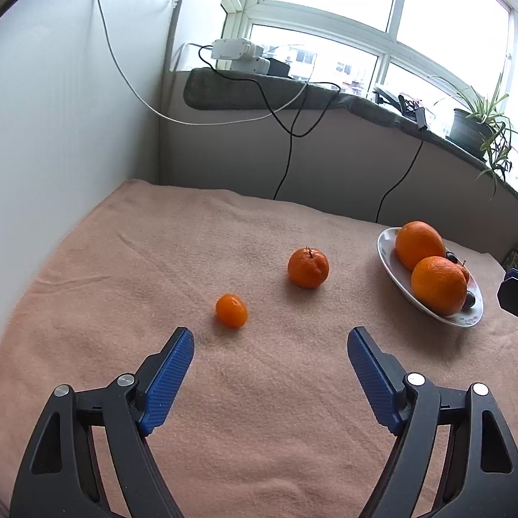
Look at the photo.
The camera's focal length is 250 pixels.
(1) What does the tiny kumquat at pixel (231, 311) measure across?
Solution: 29 millimeters
(2) Not the length, the width: how wide is the tangerine at pixel (309, 268)?
Solution: 41 millimeters
(3) dist the peach blanket at pixel (276, 418) to the tiny kumquat at pixel (231, 311)?
Solution: 90 millimeters
